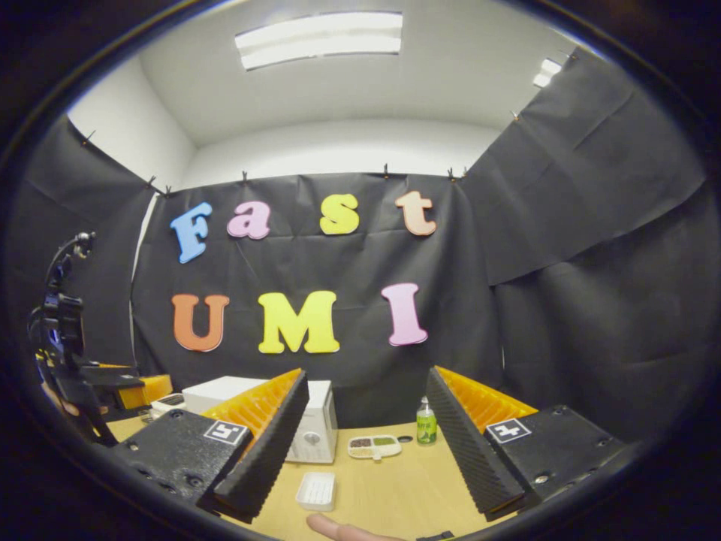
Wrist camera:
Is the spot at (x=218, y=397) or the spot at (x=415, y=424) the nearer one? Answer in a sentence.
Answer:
The spot at (x=218, y=397) is closer to the camera.
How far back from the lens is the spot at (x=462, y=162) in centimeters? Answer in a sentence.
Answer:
That's 157.6 cm.
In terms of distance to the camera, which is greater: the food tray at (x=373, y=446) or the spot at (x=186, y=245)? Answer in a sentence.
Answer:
It would be the spot at (x=186, y=245).
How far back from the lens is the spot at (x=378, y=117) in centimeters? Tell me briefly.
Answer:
Around 164.7 cm.
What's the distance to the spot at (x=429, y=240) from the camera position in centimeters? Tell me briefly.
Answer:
Looks like 117.0 cm.
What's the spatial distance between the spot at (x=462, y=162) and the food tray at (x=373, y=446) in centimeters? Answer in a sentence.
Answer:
I'd say 201.8 cm.
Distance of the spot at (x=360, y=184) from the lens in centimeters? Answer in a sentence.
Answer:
I'd estimate 128.1 cm.
